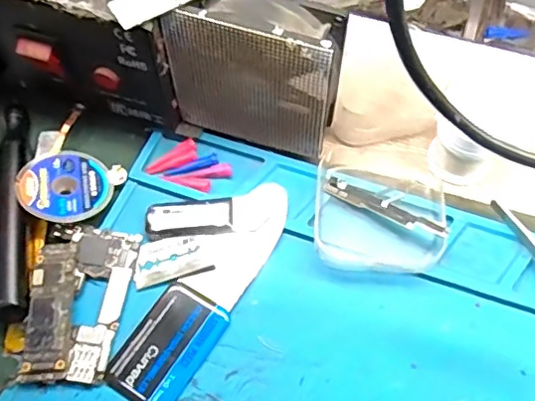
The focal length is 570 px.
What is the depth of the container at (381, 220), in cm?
28.4
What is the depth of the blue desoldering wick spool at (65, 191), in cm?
29.4
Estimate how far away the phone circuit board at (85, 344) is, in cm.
26.8
